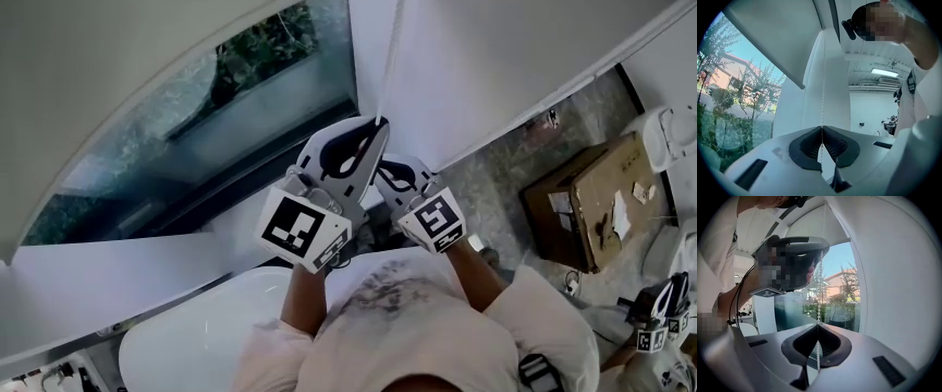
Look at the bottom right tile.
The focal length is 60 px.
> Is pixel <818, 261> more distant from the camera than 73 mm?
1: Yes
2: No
1
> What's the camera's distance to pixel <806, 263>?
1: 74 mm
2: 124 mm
2
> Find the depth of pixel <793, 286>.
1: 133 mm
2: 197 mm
1
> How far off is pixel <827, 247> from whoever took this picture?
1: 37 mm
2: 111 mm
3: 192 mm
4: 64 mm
2
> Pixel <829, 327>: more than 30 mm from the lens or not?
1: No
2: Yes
2
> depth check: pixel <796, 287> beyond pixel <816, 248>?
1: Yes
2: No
1
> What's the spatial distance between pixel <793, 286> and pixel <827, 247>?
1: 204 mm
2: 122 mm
2
